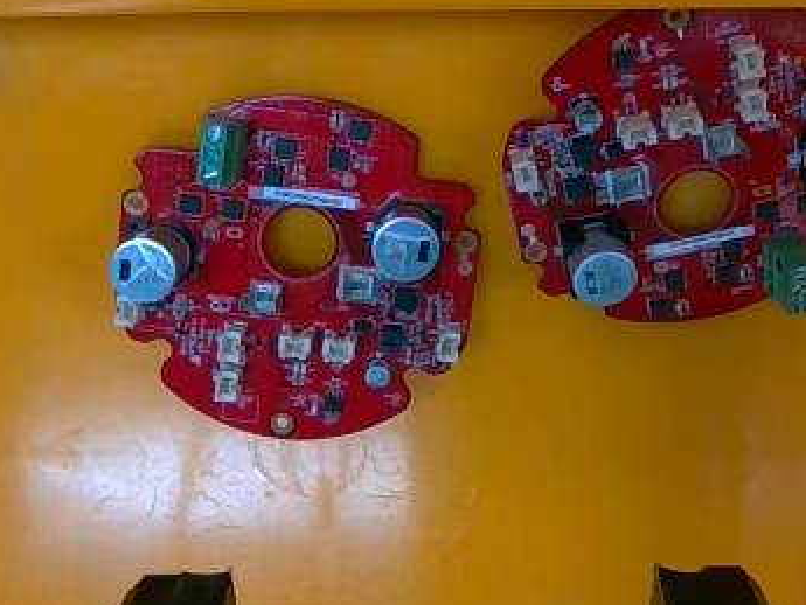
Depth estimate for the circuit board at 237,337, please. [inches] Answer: 9.2 inches
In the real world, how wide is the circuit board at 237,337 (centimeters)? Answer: 8.7 centimeters
